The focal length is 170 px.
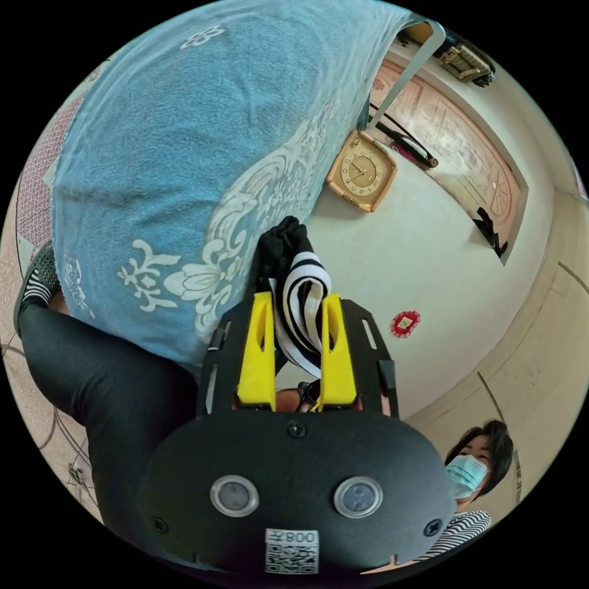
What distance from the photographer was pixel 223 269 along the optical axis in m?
0.210

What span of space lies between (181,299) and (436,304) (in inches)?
83.45

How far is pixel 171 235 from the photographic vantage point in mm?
133

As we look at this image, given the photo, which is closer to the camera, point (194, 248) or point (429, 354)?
point (194, 248)

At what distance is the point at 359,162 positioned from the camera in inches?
37.17

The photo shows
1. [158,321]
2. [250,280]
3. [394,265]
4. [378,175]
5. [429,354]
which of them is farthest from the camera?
[429,354]

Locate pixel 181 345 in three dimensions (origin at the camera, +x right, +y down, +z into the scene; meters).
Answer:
(-0.190, 0.072, 0.237)

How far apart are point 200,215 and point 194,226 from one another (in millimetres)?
13

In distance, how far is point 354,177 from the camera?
1013 mm

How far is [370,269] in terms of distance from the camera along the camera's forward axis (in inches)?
57.10

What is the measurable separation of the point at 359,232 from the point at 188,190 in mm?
1421

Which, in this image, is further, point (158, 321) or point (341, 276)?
point (341, 276)

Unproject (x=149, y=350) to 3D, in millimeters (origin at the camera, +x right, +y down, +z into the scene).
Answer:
(-266, 88, 230)

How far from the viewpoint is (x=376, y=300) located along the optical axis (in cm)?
160.3

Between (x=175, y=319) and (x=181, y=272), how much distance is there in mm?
79

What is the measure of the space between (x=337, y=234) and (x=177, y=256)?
137.5 centimetres

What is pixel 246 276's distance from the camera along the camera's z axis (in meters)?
0.296

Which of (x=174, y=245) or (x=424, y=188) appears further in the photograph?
(x=424, y=188)

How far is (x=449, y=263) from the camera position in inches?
50.30

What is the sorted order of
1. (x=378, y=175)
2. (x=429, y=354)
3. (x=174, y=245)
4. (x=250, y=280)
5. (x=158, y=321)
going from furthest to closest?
(x=429, y=354) → (x=378, y=175) → (x=250, y=280) → (x=158, y=321) → (x=174, y=245)

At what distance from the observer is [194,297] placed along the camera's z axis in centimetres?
19.7

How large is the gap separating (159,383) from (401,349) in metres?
2.315

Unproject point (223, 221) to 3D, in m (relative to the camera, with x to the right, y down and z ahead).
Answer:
(-0.080, -0.085, 0.163)
